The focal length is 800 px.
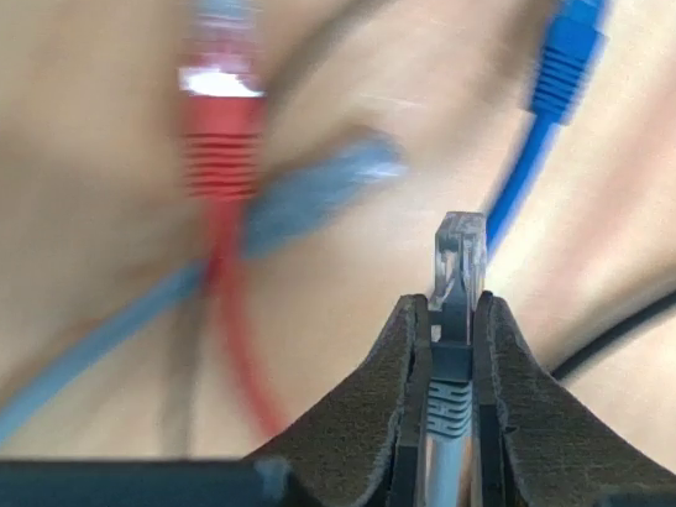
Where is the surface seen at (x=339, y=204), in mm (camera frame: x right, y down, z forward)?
(1, -12, 196)

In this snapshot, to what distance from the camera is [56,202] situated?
0.182 m

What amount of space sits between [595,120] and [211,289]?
4.17 inches

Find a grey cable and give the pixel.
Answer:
(446, 442)

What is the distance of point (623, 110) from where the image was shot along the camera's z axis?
20.3 cm

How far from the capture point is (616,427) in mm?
250

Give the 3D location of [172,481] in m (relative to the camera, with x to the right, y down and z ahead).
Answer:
(-0.007, 0.009, 0.035)

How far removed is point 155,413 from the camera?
0.686 feet

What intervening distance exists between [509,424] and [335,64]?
4.54 inches

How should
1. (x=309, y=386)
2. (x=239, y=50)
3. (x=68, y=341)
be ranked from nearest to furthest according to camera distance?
(x=239, y=50)
(x=68, y=341)
(x=309, y=386)

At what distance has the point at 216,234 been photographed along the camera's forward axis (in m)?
0.191

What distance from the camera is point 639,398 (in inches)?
9.76

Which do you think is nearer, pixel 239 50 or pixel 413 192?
pixel 239 50

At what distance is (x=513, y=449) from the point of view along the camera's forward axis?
3.07 inches

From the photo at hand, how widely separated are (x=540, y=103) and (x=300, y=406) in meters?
0.101

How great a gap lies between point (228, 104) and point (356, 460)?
0.376 feet

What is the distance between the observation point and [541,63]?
18.4 centimetres

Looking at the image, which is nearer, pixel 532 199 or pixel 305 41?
pixel 305 41
